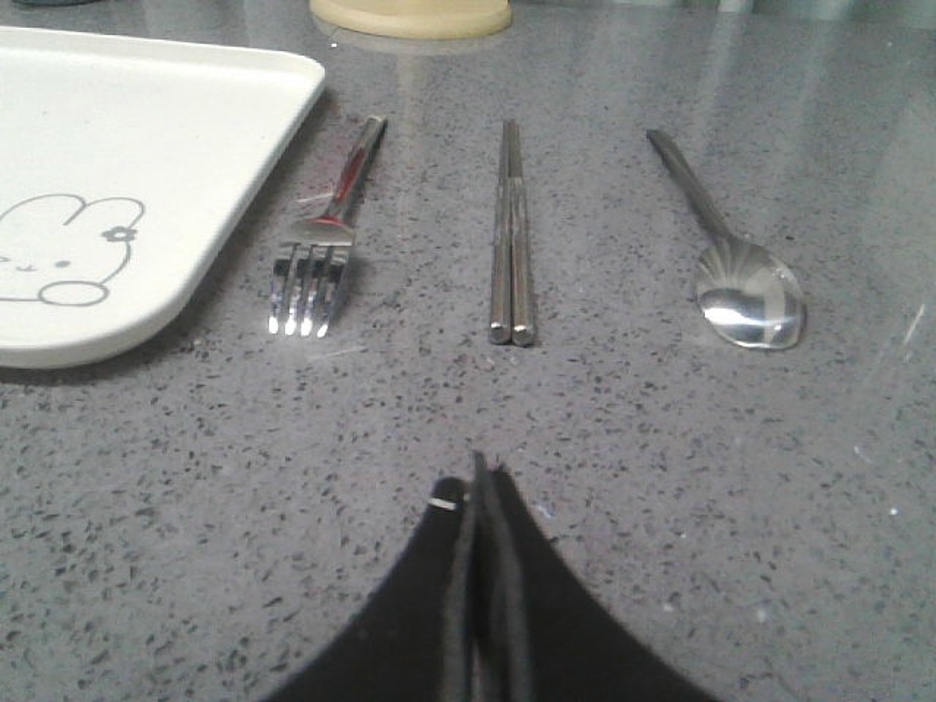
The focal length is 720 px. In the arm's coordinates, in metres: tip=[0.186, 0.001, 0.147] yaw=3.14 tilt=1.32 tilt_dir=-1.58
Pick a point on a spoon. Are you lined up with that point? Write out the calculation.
Spoon: at (749, 296)
Spot straight below the gripper: (478, 672)
Gap right in the picture ≈ 0.097 m
Gap up in the picture ≈ 0.136 m
Picture right, in the arm's axes = (cos(yaw), sin(yaw)) = (cos(3.14), sin(3.14)) = (-1.000, 0.002)
Picture up, in the arm's axes = (-sin(yaw), cos(yaw)) = (-0.002, -1.000)
Move = gap right × picture right + gap up × picture up = 0.097 × (-1.000, 0.002) + 0.136 × (-0.002, -1.000) = (-0.097, -0.136) m
New position = tip + move = (0.186, 0.001) + (-0.097, -0.136) = (0.089, -0.135) m
Length of the move = √((-0.097)² + (-0.136)²) = 0.167 m
Lined up (within 0.02 m)? 0.167 ≥ 0.02, so no
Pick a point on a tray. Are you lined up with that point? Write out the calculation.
Tray: at (141, 145)
Spot straight below the gripper: (478, 672)
Gap right in the picture ≈ -0.143 m
Gap up in the picture ≈ 0.232 m
Picture right, in the arm's axes = (cos(yaw), sin(yaw)) = (cos(3.14), sin(3.14)) = (-1.000, 0.002)
Picture up, in the arm's axes = (-sin(yaw), cos(yaw)) = (-0.002, -1.000)
Move = gap right × picture right + gap up × picture up = -0.143 × (-1.000, 0.002) + 0.232 × (-0.002, -1.000) = (0.143, -0.232) m
New position = tip + move = (0.186, 0.001) + (0.143, -0.232) = (0.329, -0.231) m
Length of the move = √(0.143² + (-0.232)²) = 0.273 m
Lined up (within 0.02 m)? 0.273 ≥ 0.02, so no
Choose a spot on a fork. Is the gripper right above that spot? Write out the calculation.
Fork: at (313, 255)
Spot straight below the gripper: (478, 672)
Gap right in the picture ≈ -0.052 m
Gap up in the picture ≈ 0.132 m
Picture right, in the arm's axes = (cos(yaw), sin(yaw)) = (cos(3.14), sin(3.14)) = (-1.000, 0.002)
Picture up, in the arm's axes = (-sin(yaw), cos(yaw)) = (-0.002, -1.000)
Move = gap right × picture right + gap up × picture up = -0.052 × (-1.000, 0.002) + 0.132 × (-0.002, -1.000) = (0.052, -0.132) m
New position = tip + move = (0.186, 0.001) + (0.052, -0.132) = (0.238, -0.131) m
Length of the move = √(0.052² + (-0.132)²) = 0.142 m
Lined up (within 0.02 m)? 0.142 ≥ 0.02, so no
